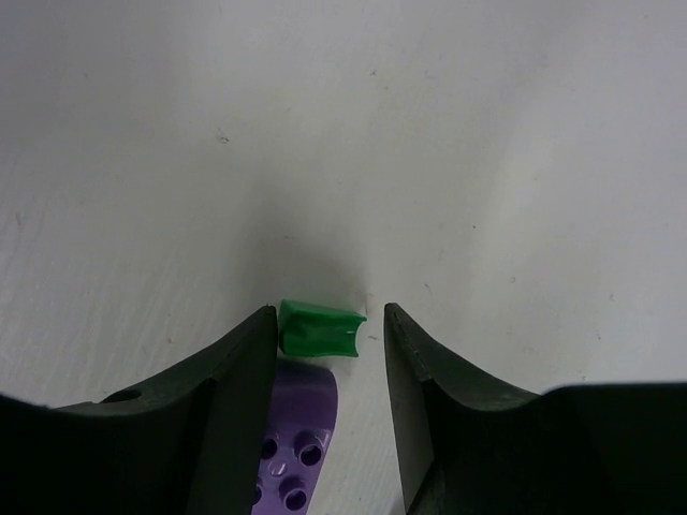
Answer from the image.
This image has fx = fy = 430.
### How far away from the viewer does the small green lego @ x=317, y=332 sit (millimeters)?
The small green lego @ x=317, y=332 lies at roughly 149 millimeters from the camera.

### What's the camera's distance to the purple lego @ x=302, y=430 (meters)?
The purple lego @ x=302, y=430 is at a depth of 0.144 meters.

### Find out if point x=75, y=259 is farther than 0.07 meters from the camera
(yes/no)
Yes.

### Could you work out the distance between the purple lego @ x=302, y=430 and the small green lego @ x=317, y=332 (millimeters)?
From the purple lego @ x=302, y=430 to the small green lego @ x=317, y=332 it is 34 millimeters.

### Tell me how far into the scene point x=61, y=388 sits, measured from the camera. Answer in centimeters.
Point x=61, y=388 sits 13.4 centimeters from the camera.

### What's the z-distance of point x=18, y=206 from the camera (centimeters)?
Along the camera's viewing axis, point x=18, y=206 is 12.5 centimeters out.

